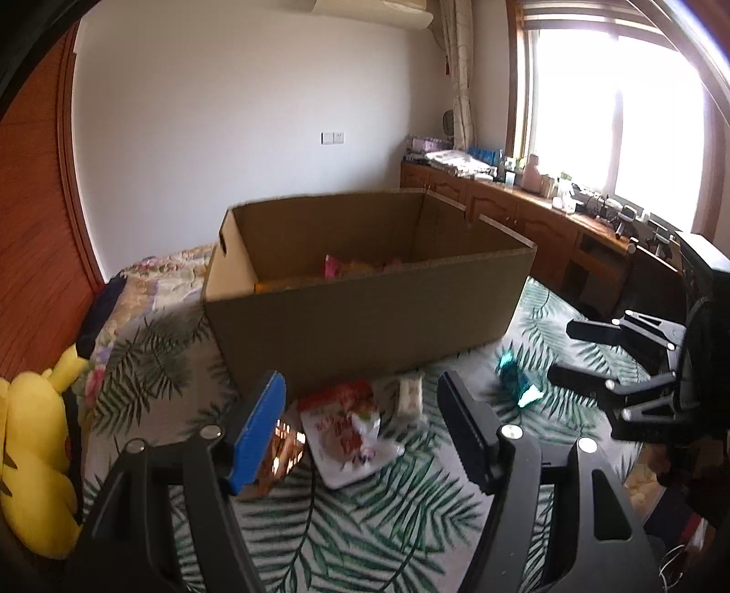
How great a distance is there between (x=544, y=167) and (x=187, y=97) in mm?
2314

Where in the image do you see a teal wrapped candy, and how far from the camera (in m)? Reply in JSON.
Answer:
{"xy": [516, 383], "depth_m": 0.243}

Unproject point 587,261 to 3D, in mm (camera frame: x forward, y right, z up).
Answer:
(960, 1020, 190)

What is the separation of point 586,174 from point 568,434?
1.766m

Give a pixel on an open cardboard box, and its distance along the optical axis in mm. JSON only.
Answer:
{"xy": [365, 310], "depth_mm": 205}

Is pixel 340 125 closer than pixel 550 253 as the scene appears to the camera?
No

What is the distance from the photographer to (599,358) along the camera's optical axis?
0.908 feet

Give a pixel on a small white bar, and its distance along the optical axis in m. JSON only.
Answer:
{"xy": [409, 395], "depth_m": 0.234}

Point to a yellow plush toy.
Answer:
(32, 447)

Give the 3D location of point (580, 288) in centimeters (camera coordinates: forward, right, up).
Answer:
(125.3, 124.9, 8.5)

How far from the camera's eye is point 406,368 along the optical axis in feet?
0.896

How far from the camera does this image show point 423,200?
1.392ft

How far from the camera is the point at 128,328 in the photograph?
0.990 feet

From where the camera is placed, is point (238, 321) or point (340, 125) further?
point (340, 125)

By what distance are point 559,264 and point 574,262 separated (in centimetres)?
8.8

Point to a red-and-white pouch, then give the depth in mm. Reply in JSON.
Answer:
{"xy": [347, 429], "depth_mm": 204}

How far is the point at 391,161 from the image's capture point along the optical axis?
207.9 centimetres

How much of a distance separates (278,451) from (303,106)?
205.7 cm

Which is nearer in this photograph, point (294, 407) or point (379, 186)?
point (294, 407)

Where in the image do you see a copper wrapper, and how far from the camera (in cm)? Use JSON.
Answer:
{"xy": [285, 449], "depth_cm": 18.5}

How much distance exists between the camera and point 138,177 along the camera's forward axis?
129.7 cm

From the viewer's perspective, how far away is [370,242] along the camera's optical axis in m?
0.435

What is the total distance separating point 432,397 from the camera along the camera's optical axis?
0.816 ft
